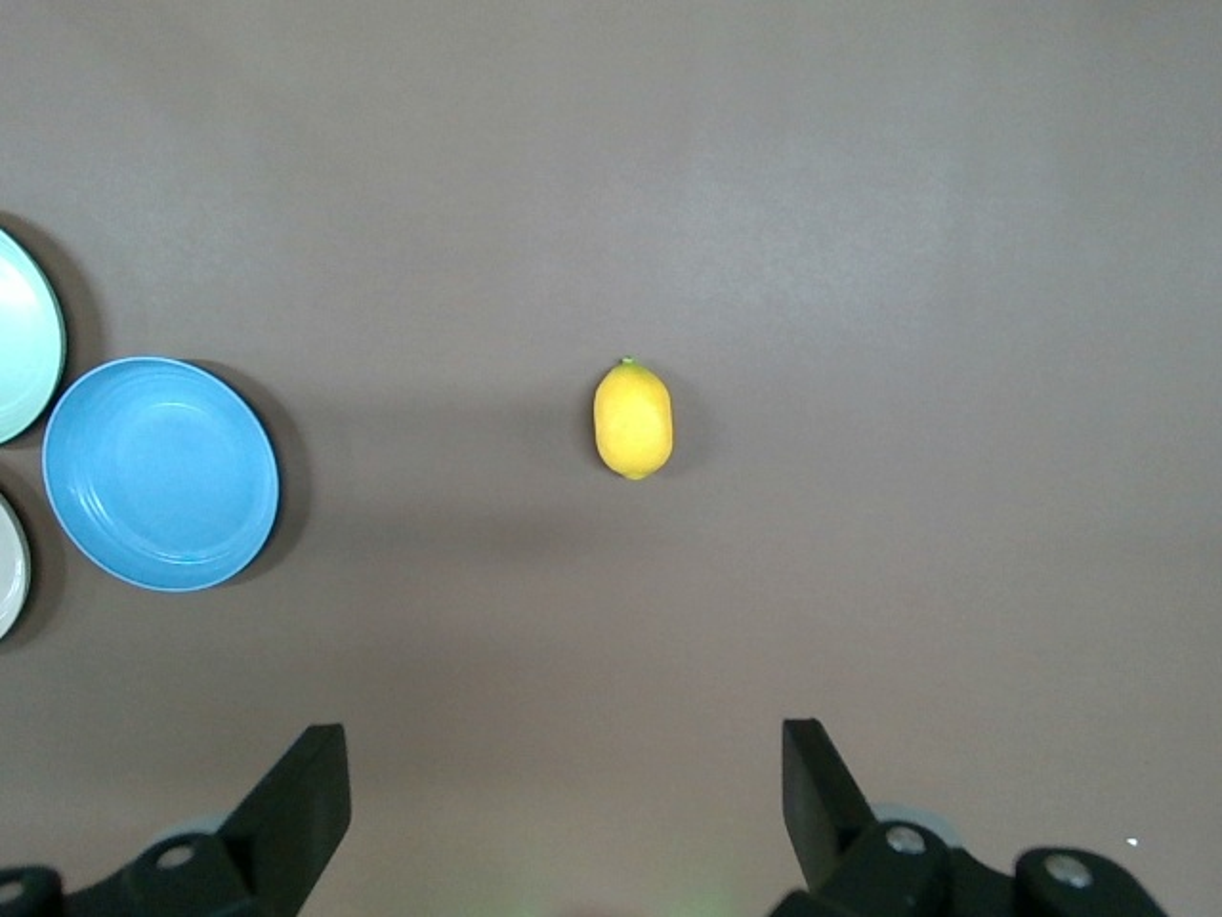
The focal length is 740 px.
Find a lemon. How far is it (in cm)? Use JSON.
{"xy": [634, 434], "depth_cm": 53.9}
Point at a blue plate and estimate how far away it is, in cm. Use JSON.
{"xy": [159, 463], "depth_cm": 61.1}
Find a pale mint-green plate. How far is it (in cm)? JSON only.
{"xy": [31, 323], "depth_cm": 59.1}
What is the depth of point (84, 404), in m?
0.592
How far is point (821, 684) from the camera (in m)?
0.632
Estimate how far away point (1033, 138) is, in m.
0.543
